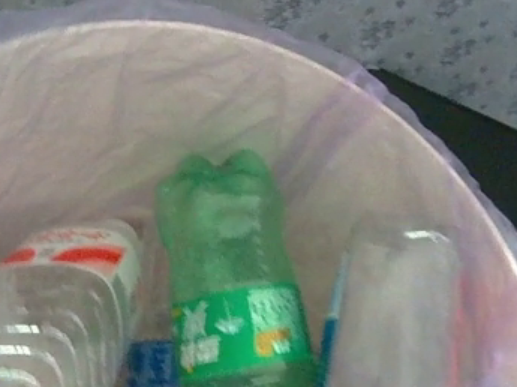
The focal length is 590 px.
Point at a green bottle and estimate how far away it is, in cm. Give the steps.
Pixel: (237, 324)
Opposite edges: (174, 350), (306, 325)
Apparent size = sqrt((306 - 174)^2 + (350 - 325)^2) = 134 px
True size ≈ 5.9 cm
Distance = focal length * true size / apparent size = 590 * 5.9 / 134 = 26.0 cm
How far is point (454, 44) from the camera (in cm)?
68.3
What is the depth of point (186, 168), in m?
0.282
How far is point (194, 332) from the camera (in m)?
0.248
